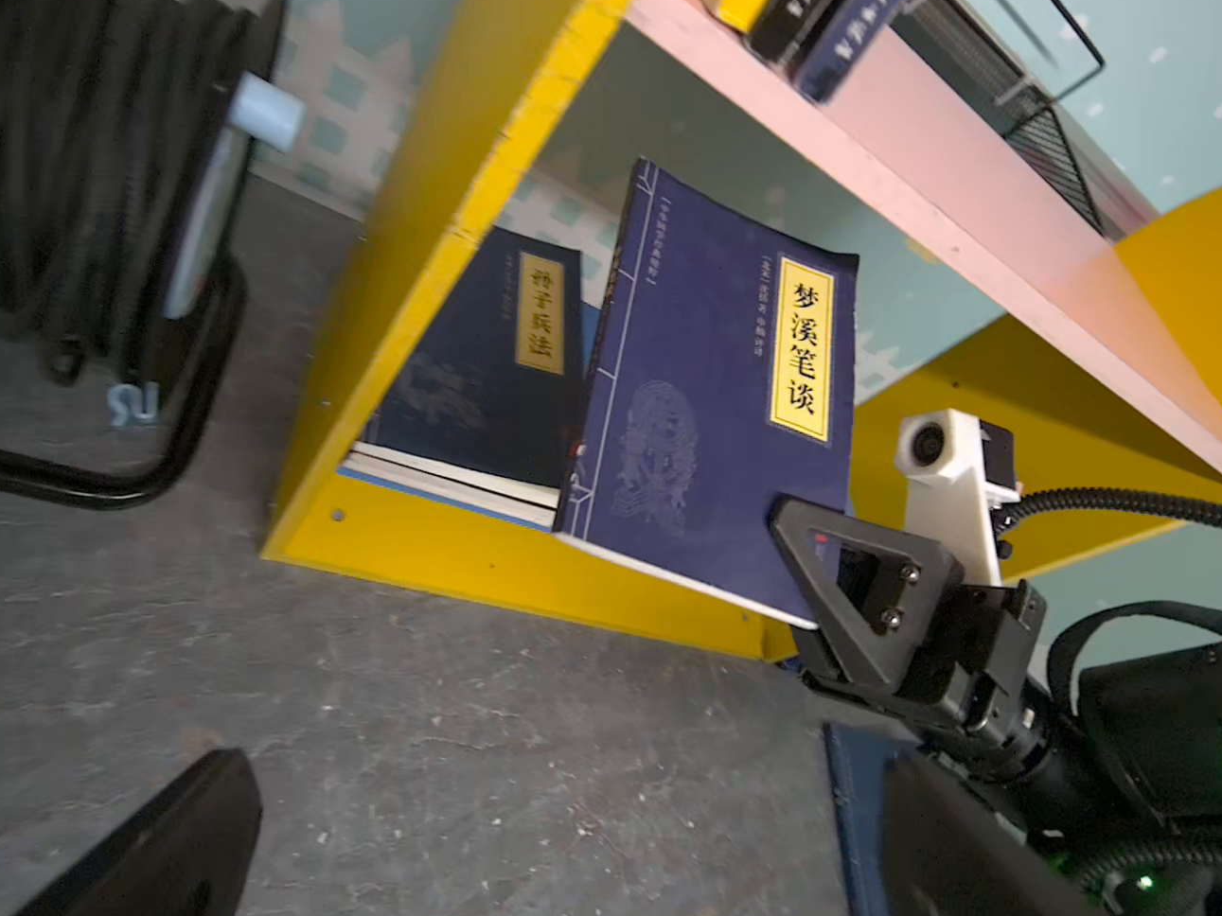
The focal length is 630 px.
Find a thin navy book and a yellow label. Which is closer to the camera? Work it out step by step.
Thin navy book: pixel (477, 410), depth ~ 34.6 cm
Yellow label: pixel (805, 288), depth ~ 30.6 cm
Comparison: 30.6 < 34.6
Closer to the camera: yellow label
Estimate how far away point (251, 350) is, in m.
0.497
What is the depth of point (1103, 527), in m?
0.446
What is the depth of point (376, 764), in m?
0.414
